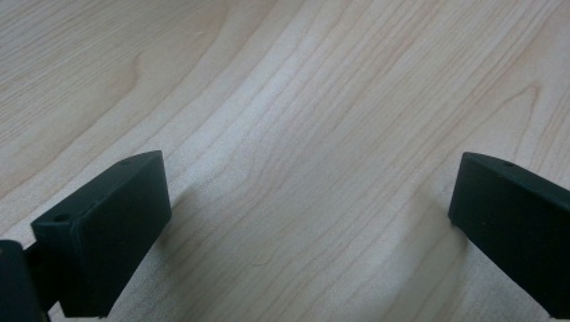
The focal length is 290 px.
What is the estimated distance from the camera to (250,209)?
0.305ft

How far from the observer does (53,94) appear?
11.3 cm

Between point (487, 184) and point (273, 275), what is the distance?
0.203 feet

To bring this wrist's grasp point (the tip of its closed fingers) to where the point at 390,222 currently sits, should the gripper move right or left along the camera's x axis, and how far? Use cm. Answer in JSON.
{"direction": "right", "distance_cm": 2.3}

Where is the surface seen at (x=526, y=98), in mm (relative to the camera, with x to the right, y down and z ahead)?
(94, -25, 113)

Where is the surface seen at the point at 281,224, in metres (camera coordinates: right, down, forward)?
(-0.001, 0.020, 0.091)

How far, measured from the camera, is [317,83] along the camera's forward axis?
0.378 feet

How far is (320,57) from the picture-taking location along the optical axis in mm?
121

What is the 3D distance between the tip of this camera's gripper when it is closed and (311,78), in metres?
0.035

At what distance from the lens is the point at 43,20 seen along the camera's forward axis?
0.129 metres

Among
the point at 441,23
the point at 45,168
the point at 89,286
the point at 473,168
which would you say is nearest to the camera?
the point at 89,286

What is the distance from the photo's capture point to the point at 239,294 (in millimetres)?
82

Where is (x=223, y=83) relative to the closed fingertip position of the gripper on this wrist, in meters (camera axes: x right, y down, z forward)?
(-0.034, -0.033, 0.004)

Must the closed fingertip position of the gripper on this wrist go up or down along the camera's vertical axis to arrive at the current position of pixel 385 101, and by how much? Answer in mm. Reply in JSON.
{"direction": "up", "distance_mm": 25}

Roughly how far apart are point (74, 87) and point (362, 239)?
122 millimetres

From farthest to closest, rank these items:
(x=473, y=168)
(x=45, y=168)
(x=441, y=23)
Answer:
1. (x=441, y=23)
2. (x=45, y=168)
3. (x=473, y=168)

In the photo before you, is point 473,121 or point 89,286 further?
point 473,121

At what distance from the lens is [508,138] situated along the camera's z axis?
0.105m

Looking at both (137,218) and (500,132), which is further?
(500,132)

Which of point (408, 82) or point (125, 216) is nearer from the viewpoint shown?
point (125, 216)

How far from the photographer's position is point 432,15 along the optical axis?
0.133m

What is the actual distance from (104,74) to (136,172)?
0.074 meters

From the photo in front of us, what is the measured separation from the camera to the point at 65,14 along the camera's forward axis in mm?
131

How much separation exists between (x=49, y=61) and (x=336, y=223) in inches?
5.22

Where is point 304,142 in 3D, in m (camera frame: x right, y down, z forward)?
(0.007, -0.007, 0.104)

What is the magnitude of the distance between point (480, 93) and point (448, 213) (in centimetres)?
5.5

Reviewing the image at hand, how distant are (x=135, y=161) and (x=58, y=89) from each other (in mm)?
73
